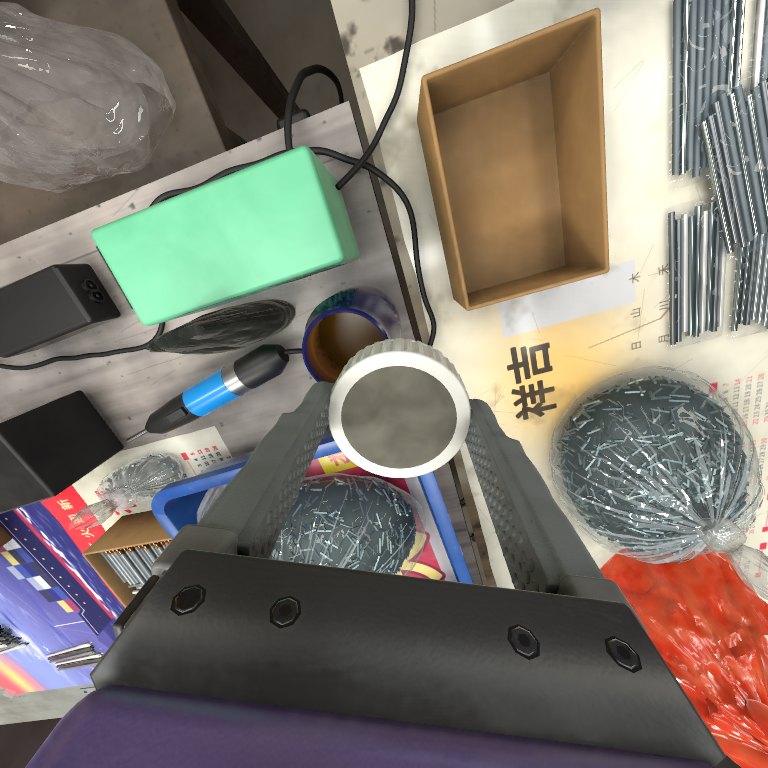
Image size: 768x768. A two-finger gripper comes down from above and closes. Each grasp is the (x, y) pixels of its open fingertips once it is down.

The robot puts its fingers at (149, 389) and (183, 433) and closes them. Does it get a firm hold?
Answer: No

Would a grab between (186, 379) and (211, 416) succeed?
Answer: Yes

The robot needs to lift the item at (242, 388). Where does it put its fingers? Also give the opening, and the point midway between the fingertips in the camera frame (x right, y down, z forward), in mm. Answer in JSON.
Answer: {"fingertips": [[192, 364], [232, 416]], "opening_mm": 62, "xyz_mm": [-168, 7, 317]}

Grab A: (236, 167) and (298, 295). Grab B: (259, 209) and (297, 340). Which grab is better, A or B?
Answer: A

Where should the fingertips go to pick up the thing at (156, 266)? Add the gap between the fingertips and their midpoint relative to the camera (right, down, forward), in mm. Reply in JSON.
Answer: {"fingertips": [[231, 168], [288, 300]], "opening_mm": 85, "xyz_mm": [-83, -98, 218]}

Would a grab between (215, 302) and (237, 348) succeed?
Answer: Yes

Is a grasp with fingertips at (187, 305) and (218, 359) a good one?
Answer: Yes

